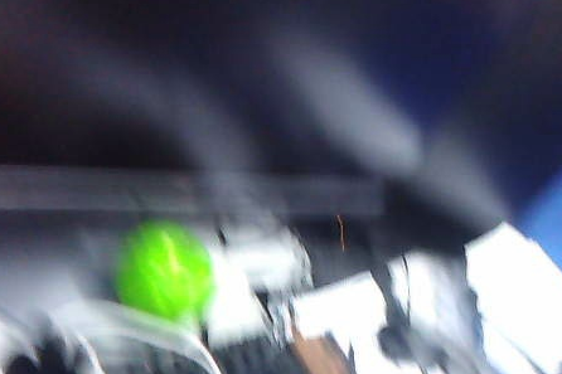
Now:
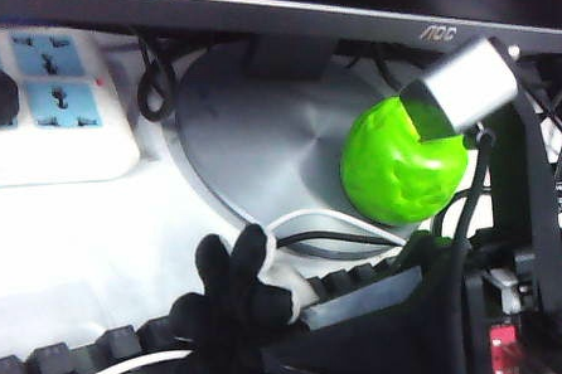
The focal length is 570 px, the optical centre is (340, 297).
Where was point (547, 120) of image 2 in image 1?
[287, 230]
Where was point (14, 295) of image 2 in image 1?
out of view
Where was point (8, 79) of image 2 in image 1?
out of view
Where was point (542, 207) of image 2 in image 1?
moved
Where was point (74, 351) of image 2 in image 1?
out of view
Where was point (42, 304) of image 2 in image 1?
out of view
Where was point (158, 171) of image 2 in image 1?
out of view
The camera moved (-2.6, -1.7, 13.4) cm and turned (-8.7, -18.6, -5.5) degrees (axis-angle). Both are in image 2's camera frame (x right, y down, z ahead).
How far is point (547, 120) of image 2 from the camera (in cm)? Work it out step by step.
Match in image 1: (287, 230)
Lens distortion: small
With the camera's turn undone = (287, 230) rotated by (8.7, 18.6, 5.5) degrees = (488, 141)
Shift in x = 488 - 547 = -59 px
Pixels from centre = 488 - 340 = 148 px
Depth = (focal length × move right - pixels from centre × move ahead) / shift = (570 × (-2.6) - 148 × 13.4) / (-59) = (-1482 - 1983.2) / (-59) = -3465.2 / (-59) = 58.7 cm
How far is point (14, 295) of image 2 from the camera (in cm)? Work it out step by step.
Match in image 1: out of view, so can't triangulate
Depth by eye ≈ 28.6 cm
